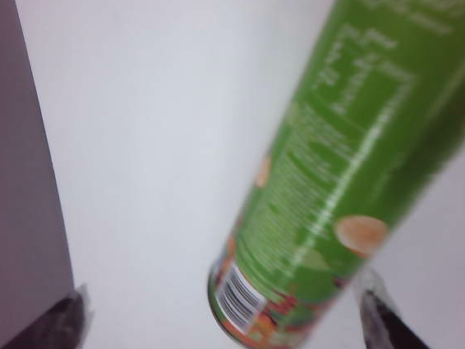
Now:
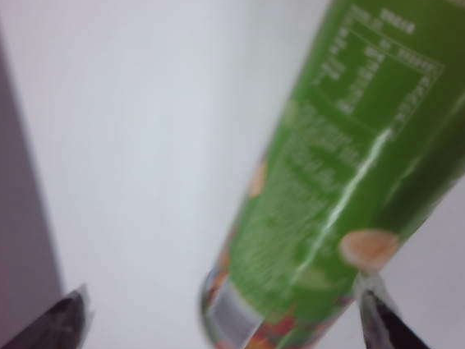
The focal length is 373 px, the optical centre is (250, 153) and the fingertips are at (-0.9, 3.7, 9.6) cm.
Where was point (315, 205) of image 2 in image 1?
[314, 194]
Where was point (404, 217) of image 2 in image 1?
[392, 206]
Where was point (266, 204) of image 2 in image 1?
[270, 193]
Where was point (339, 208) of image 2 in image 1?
[336, 196]
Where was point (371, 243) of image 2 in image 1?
[364, 229]
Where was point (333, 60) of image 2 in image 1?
[328, 69]
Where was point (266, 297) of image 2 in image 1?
[270, 278]
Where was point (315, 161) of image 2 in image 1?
[314, 155]
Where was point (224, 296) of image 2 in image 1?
[231, 278]
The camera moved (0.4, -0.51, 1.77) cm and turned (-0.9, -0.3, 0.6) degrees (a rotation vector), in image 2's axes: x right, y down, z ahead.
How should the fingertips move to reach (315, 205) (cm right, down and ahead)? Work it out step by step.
In image 1: (314, 194)
Lens distortion: small
Corrected for the turn = (314, 194) rotated by (0.9, 0.3, -0.6) degrees = (316, 187)
Parallax in y = 187 - 205 = -18 px
Pixels from centre = 187 - 153 = 34 px
Depth = (focal length * move down - pixels from centre * move ahead) / parallax = (373 * (-0.51) - 34 * 1.77) / (-18) = (-190.23 - 60.18) / (-18) = -250.41 / (-18) = 13.9 cm
Right of the camera = (x - centre x) * depth / focal length = (315 - 250) * 13.9 / 373 = 2.4 cm
Down from the camera = (y - centre y) * depth / focal length = (205 - 153) * 13.9 / 373 = 1.9 cm
From the fingertips = (right, down, depth) - fingertips = (2.4, 1.9, 13.9) - (-0.9, 3.7, 9.6) = (3.3, -1.8, 4.3) cm
Is that point where the fingertips would close? no
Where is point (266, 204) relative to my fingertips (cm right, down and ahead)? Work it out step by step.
In image 1: (270, 193)
Lens distortion: small
Corrected for the turn = (270, 193) rotated by (0.9, 0.3, -0.6) degrees = (272, 187)
Parallax in y = 187 - 204 = -17 px
Pixels from centre = 187 - 153 = 34 px
Depth = (focal length * move down - pixels from centre * move ahead) / parallax = (373 * (-0.51) - 34 * 1.77) / (-17) = (-190.23 - 60.18) / (-17) = -250.41 / (-17) = 14.7 cm
Right of the camera = (x - centre x) * depth / focal length = (266 - 250) * 14.7 / 373 = 0.6 cm
Down from the camera = (y - centre y) * depth / focal length = (204 - 153) * 14.7 / 373 = 2.0 cm
From the fingertips = (right, down, depth) - fingertips = (0.6, 2.0, 14.7) - (-0.9, 3.7, 9.6) = (1.5, -1.7, 5.1) cm
Is that point where the fingertips would close? no
